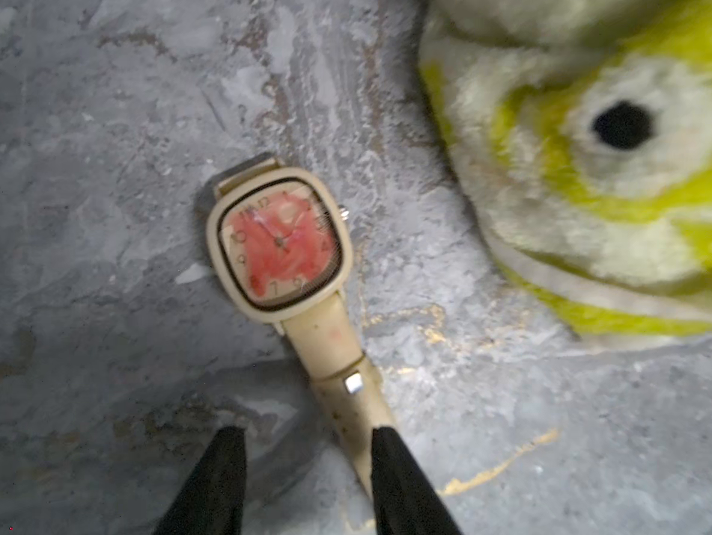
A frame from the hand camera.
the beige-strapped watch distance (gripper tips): 0.050m
